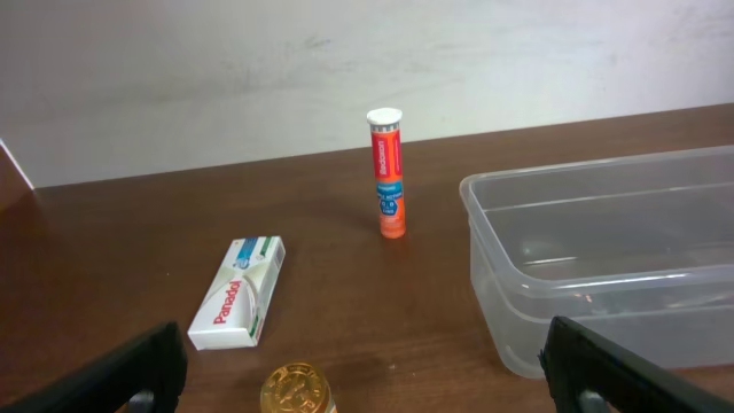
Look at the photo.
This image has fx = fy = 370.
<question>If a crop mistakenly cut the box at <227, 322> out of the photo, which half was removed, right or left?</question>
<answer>Left</answer>
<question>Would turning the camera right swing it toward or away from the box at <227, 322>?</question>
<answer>Away from</answer>
